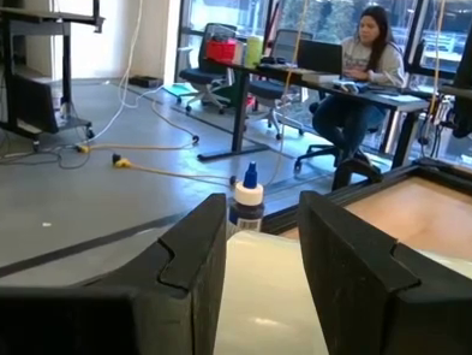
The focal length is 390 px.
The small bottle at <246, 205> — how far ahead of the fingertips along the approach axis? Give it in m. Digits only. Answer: 0.240
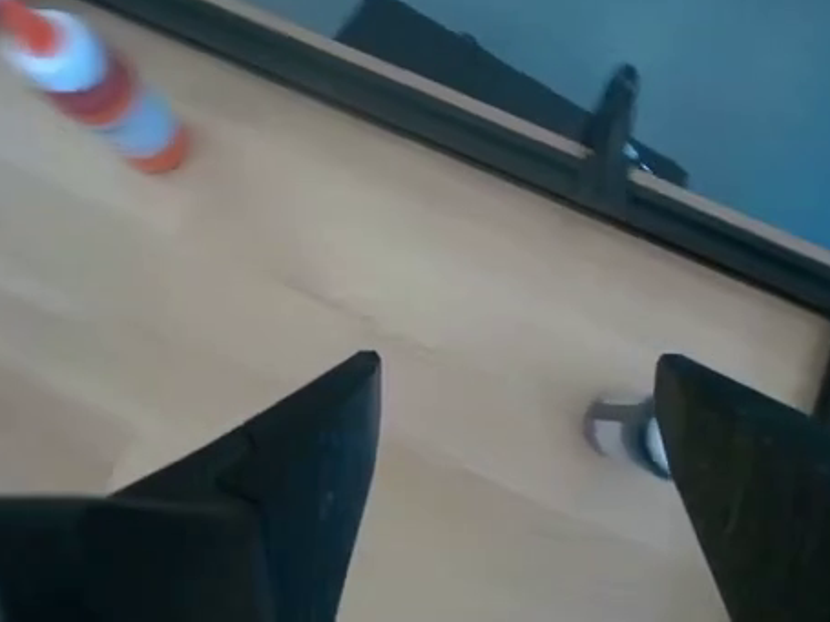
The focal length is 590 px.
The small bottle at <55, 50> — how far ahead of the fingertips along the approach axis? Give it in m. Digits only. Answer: 0.151
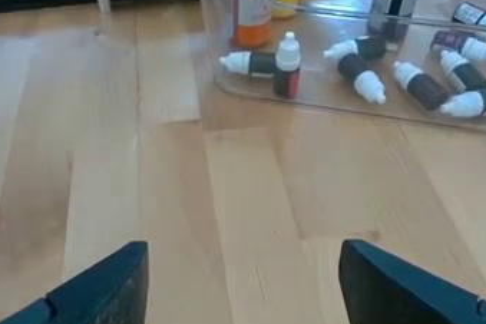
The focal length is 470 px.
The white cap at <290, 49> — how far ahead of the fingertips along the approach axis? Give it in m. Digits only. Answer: 0.239
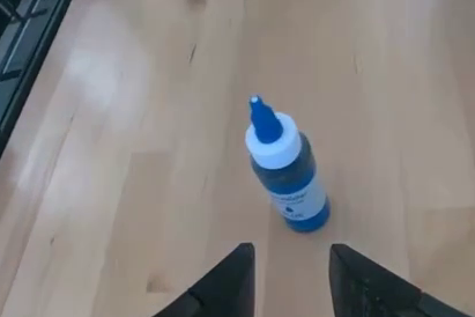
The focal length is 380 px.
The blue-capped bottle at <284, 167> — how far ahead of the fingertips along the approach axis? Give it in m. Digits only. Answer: 0.097
